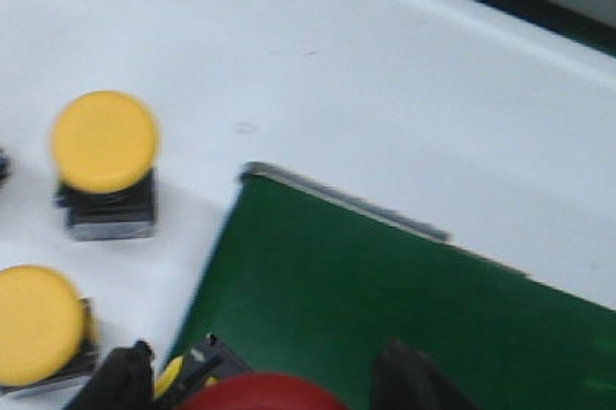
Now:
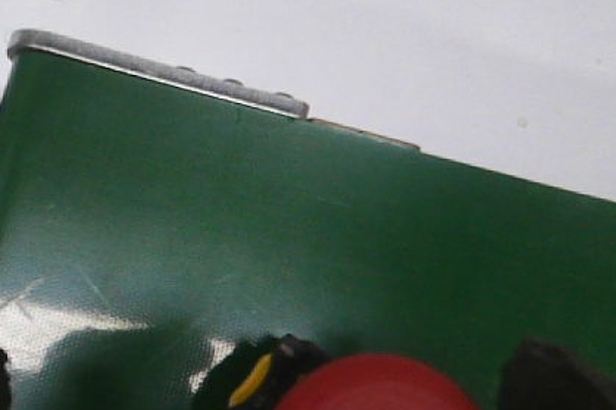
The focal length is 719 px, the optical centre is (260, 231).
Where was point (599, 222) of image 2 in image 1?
out of view
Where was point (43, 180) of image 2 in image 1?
[260, 267]
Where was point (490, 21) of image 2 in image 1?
[570, 183]
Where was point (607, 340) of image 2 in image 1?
out of view
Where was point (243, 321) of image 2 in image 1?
hidden
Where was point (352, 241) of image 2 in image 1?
[477, 338]
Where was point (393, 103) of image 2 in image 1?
[491, 238]
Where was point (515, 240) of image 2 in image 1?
[599, 352]
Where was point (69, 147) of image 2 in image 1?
[279, 246]
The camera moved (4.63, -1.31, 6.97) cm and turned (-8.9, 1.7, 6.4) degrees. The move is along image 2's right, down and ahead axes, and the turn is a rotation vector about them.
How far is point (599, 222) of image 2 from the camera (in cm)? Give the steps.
Same point in image 1: out of view, so can't triangulate
Depth ≈ 20.1 cm
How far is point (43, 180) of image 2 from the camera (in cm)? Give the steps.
Same point in image 1: (260, 267)
Lens distortion: small
Without the rotation = (260, 267) rotated by (8.9, -1.7, -6.4) degrees = (236, 156)
Parallax in x = 236 - 43 = 193 px
Pixels from centre = 236 - 260 = -24 px
Depth = (focal length · move right - pixels from centre · move ahead) / parallax = (719 · 4.63 - (-24) · 6.97) / 193 = (3328.97 - (-167.28)) / 193 = 3496.25 / 193 = 18.1 cm
